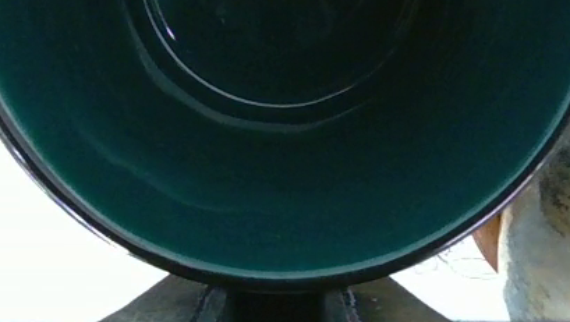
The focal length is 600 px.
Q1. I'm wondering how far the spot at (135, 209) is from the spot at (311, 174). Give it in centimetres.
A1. That's roughly 4 cm.

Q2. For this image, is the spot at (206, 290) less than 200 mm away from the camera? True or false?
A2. True

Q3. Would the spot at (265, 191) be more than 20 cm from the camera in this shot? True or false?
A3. False

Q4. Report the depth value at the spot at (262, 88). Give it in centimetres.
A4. I'd say 15 cm.

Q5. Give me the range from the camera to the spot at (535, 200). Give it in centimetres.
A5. I'd say 14 cm.

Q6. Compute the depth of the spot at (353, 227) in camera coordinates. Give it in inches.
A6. That's 4 in.

